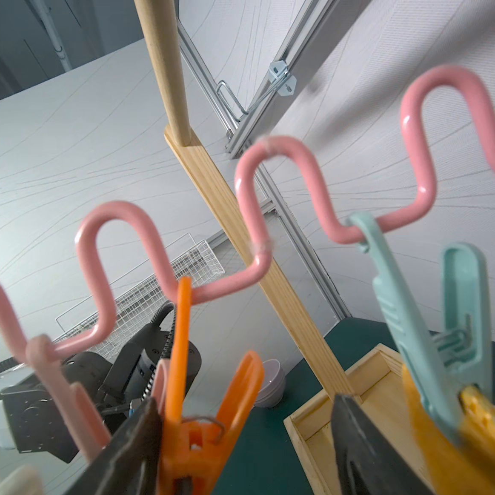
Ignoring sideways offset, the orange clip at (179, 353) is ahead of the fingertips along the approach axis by 0.5 centimeters.
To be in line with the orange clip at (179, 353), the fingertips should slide 2.0 centimeters to the left.
